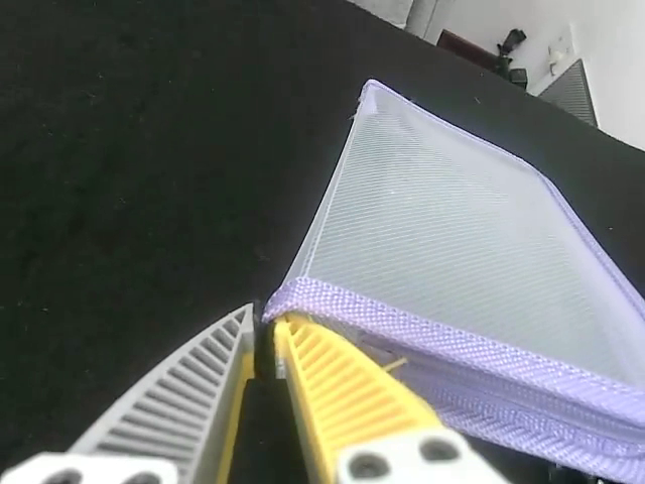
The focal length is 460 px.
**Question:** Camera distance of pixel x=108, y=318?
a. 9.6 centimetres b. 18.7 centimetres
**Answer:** b

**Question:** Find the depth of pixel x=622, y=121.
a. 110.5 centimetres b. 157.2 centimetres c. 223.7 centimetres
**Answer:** a

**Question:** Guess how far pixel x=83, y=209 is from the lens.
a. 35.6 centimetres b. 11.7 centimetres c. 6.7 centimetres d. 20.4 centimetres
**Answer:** d

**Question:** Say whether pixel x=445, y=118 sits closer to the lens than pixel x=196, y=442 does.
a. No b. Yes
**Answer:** a

